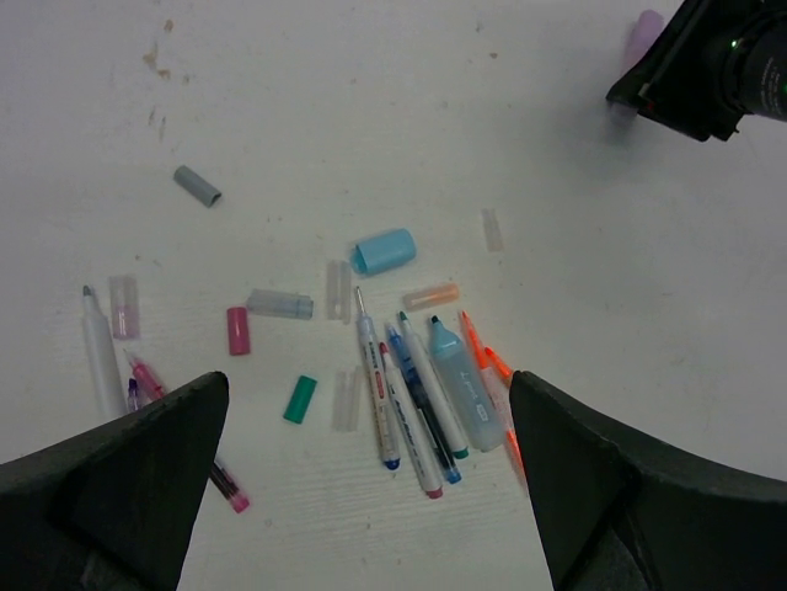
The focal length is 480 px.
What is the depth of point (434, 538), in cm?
32.8
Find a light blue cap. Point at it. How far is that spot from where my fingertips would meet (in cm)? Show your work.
Where the fingertips would meet: pixel (374, 378), depth ≈ 14.8 cm
Light blue cap: pixel (386, 251), depth ≈ 33.7 cm
Ahead = object depth − fingertip depth = 33.7 − 14.8 = 18.9 cm
Right of the fingertips ≈ -0.2 cm
Down from the fingertips ≈ -5.8 cm
Distance = √(ahead² + right² + down²) = √(18.9² + (-0.2)² + (-5.8)²) = 19.8 cm
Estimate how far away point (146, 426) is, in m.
0.10
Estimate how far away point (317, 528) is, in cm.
30.9
